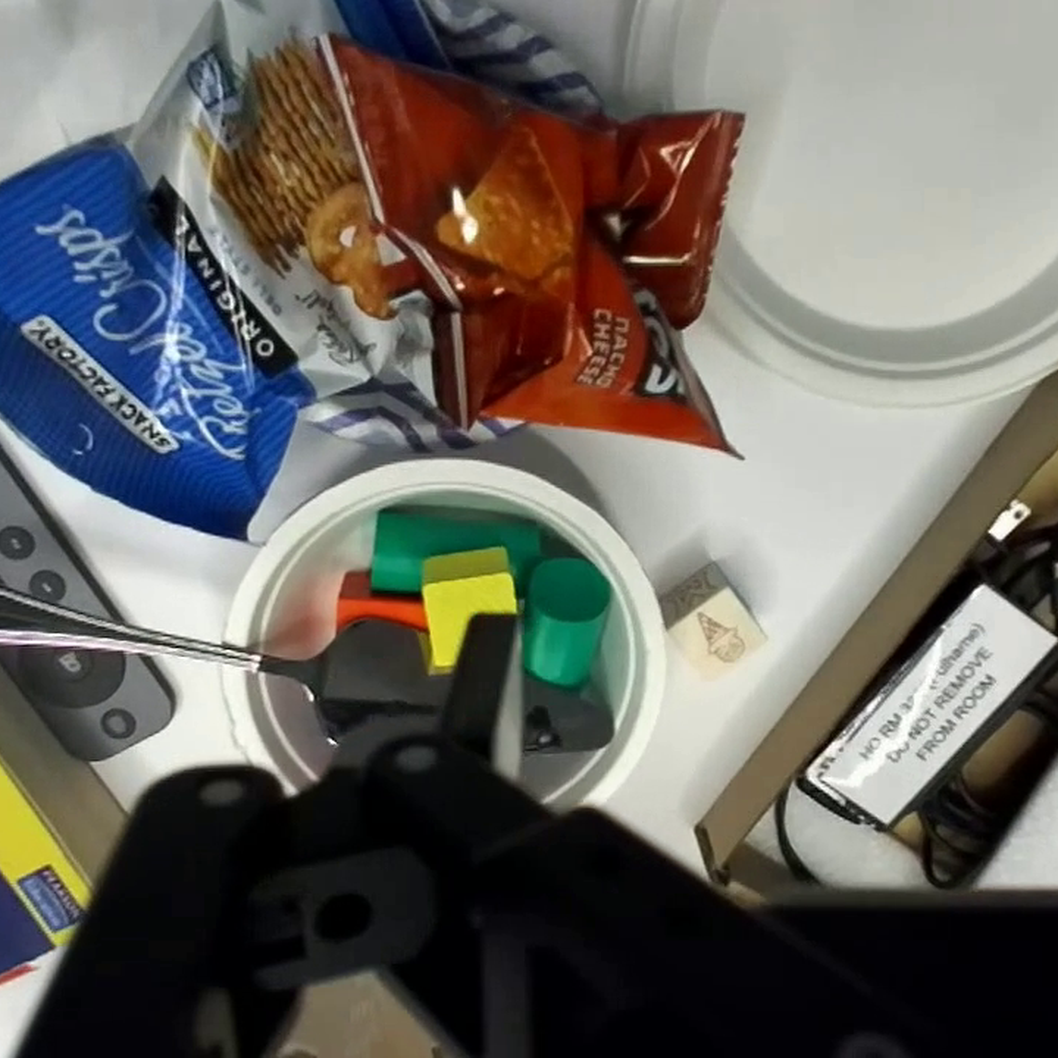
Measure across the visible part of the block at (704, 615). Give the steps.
Physical size ≈ 3.8 cm
Edges: (682, 582), (736, 663)
Size in pixels = √((736 - 682)² + (663 - 582)²) = 97 px
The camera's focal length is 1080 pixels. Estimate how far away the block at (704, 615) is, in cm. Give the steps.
Depth = focal length × physical size / size in pixels = 1080 × 3.8 / 97 = 42.3 cm
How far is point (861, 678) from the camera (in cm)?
42.7
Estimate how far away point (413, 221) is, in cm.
31.2
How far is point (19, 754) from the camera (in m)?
0.398
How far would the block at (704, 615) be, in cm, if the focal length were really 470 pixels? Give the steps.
Depth = focal length × physical size / size in pixels = 470 × 3.8 / 97 = 18.4 cm
